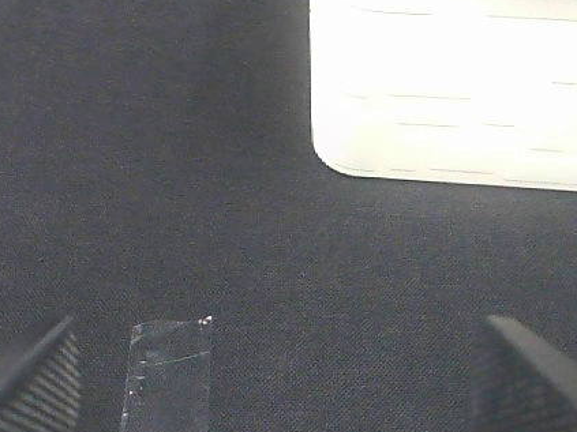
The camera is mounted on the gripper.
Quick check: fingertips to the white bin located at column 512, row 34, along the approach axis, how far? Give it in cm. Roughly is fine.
23
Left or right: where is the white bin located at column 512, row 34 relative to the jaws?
right
